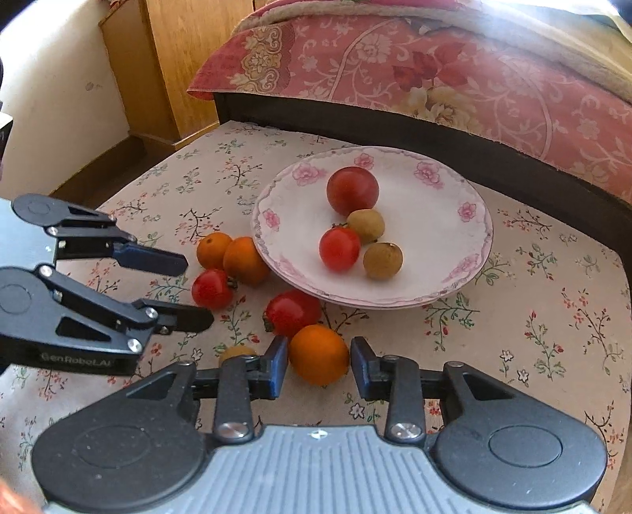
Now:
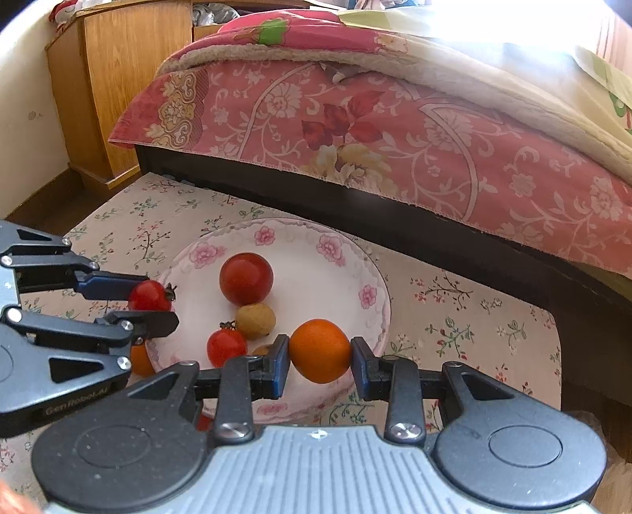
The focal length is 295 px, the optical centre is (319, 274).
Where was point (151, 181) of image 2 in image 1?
[234, 127]
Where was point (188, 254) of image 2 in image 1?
[291, 171]
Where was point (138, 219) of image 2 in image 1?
[225, 156]
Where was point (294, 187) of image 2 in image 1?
[385, 126]
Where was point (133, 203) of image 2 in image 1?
[217, 144]
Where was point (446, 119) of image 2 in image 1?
[521, 68]
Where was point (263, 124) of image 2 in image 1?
[354, 69]
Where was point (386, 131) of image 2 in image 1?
[470, 77]
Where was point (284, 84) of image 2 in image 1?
[374, 34]
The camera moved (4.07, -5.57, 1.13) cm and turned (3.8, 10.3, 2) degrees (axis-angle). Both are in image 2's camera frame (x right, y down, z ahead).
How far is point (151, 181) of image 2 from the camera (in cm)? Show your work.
In image 1: (234, 127)
Lens distortion: too large to triangulate
Depth by eye ≈ 37.4 cm
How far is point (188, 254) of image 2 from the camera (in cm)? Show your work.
In image 1: (291, 171)
Lens distortion: too large to triangulate
Depth by eye ≈ 23.7 cm
